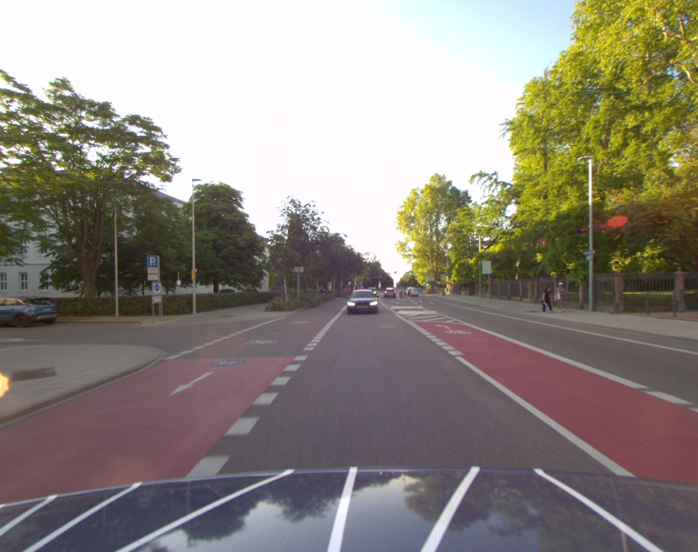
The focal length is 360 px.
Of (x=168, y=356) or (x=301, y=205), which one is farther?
(x=301, y=205)

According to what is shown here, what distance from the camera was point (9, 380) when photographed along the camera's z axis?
7481 mm

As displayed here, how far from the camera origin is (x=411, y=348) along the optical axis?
9770 mm

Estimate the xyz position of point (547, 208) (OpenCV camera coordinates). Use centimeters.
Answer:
(1519, -514, 2742)

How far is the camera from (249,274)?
123ft

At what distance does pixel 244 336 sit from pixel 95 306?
15.0 meters

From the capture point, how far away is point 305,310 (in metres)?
28.7

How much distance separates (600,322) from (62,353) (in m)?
20.4

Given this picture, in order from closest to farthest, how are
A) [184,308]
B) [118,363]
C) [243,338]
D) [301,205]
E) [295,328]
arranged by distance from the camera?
[118,363] < [243,338] < [295,328] < [184,308] < [301,205]

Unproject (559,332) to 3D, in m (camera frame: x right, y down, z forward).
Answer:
(7.80, 2.10, 13.14)

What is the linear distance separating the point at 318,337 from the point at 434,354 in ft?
15.1

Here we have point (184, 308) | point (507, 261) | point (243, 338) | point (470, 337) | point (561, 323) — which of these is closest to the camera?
point (470, 337)

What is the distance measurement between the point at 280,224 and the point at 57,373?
1078 inches

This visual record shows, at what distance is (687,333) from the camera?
37.7 feet

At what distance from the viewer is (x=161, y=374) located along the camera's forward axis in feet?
24.5

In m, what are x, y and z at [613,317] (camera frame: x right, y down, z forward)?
(13.07, 2.04, 17.55)

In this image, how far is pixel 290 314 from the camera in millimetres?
23984

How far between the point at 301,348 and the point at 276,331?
4.31m

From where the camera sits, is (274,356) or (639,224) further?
(639,224)

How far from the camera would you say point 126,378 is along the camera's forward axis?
705cm

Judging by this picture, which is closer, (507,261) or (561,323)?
(561,323)

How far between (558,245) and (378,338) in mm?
16721

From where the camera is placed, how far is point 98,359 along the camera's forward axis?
30.8 feet
